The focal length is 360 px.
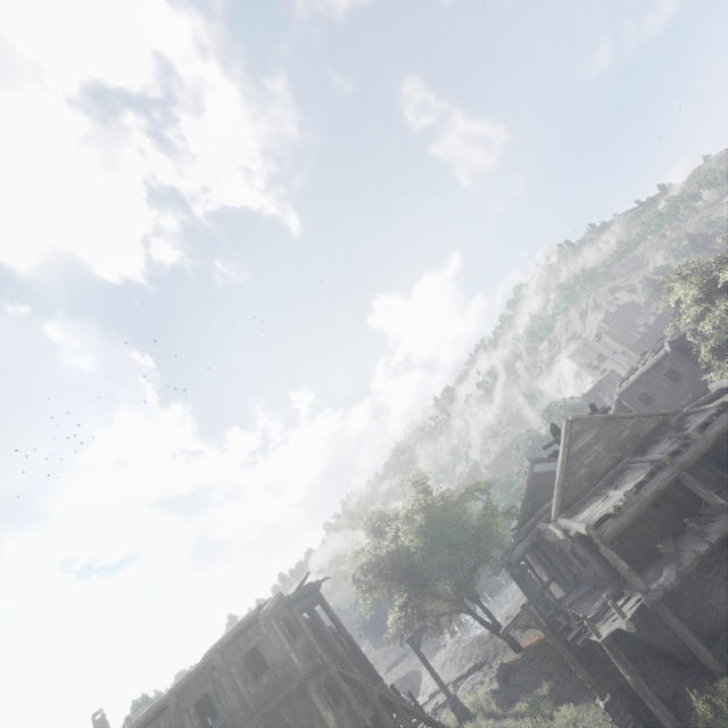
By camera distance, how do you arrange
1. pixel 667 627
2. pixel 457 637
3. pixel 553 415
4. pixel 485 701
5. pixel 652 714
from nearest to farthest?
pixel 652 714, pixel 667 627, pixel 485 701, pixel 457 637, pixel 553 415

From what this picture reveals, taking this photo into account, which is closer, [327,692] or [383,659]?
[327,692]

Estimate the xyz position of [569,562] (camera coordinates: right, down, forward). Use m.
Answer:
(10.82, 10.46, 19.19)

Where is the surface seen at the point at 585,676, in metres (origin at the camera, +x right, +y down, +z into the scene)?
(7.99, 11.27, 13.14)

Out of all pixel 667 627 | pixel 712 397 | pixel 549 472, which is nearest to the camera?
pixel 667 627

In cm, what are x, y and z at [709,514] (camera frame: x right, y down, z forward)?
(1405, 613, 1481)

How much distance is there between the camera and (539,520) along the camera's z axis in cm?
2180

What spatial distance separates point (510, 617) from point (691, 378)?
22.8m

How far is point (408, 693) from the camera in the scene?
827 inches

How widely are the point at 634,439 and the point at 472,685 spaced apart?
20152 millimetres

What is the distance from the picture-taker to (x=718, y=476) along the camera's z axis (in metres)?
16.5

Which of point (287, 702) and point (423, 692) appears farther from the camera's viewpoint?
point (423, 692)

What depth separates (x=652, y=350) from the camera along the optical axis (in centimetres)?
3061

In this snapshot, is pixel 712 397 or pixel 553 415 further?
pixel 553 415

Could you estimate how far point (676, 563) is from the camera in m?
13.4

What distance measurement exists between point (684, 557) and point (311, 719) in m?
15.0

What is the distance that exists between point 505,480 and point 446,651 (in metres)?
37.4

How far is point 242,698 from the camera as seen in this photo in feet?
45.2

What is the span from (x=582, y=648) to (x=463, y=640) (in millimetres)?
17706

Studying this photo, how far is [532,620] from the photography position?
14031 mm

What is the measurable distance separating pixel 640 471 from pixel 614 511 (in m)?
2.45

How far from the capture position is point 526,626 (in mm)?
14047

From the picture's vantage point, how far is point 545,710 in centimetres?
1616
